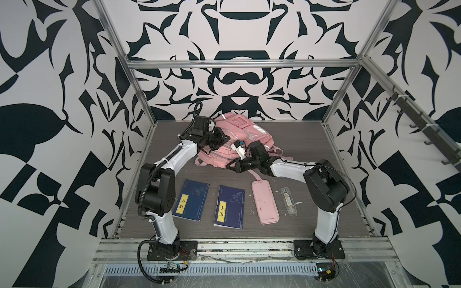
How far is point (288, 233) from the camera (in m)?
0.81
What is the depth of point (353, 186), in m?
1.01
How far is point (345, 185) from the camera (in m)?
0.53
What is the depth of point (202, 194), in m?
0.91
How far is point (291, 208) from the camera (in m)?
0.86
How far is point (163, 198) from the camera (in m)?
0.49
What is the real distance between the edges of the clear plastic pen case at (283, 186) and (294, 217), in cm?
15.0
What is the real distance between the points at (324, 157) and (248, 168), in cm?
51.3
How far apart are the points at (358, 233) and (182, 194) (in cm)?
82.1
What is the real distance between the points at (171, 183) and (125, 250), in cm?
51.2
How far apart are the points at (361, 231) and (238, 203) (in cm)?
56.9
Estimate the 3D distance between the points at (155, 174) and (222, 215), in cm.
42.5
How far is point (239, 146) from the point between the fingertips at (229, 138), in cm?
8.7
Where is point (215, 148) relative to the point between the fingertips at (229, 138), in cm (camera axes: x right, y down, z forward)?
-6.6, 5.0, -6.4
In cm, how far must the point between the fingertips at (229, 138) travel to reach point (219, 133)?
10.8
